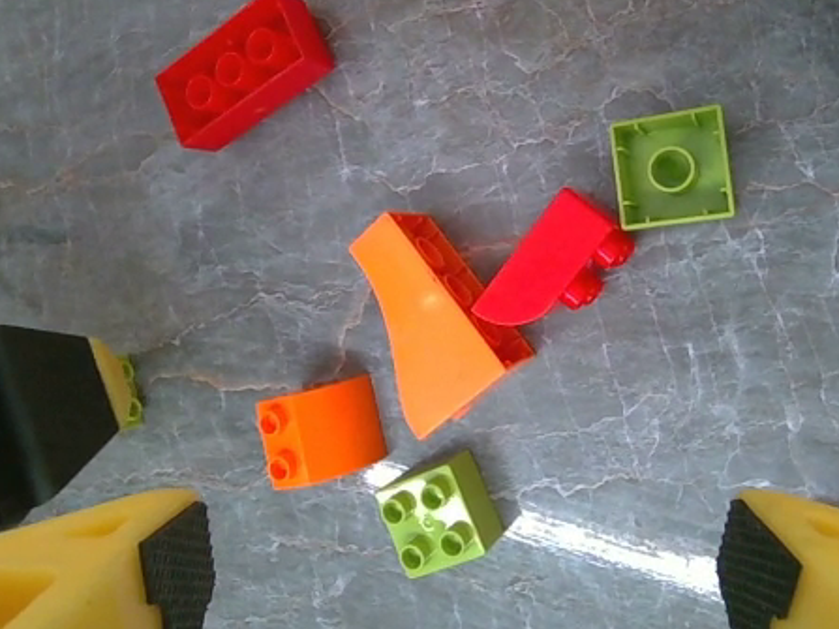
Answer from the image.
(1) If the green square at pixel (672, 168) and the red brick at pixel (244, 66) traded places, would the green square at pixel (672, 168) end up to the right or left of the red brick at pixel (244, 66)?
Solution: left
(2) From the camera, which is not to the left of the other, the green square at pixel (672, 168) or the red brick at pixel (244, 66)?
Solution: the green square
